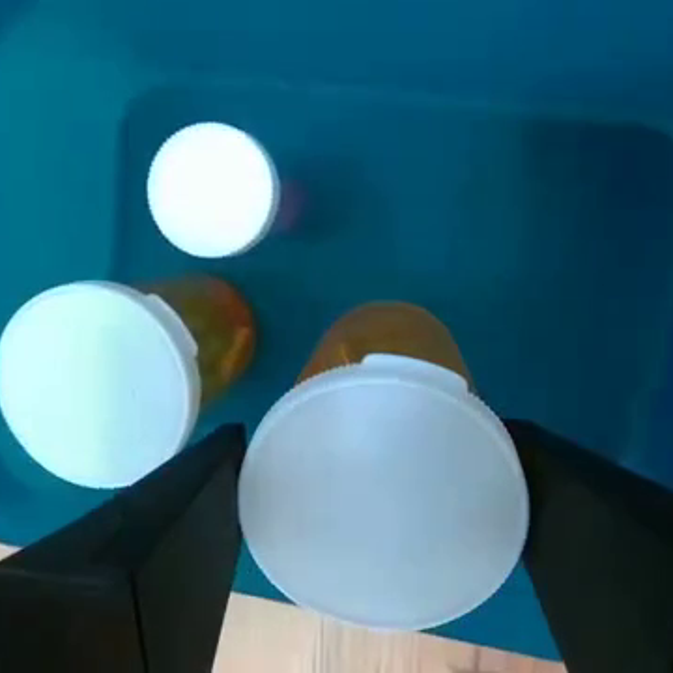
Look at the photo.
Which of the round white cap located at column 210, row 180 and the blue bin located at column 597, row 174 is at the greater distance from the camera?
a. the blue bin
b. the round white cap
a. the blue bin
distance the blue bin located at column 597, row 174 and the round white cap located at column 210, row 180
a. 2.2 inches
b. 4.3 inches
b. 4.3 inches
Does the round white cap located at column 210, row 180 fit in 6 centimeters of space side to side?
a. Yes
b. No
a. Yes
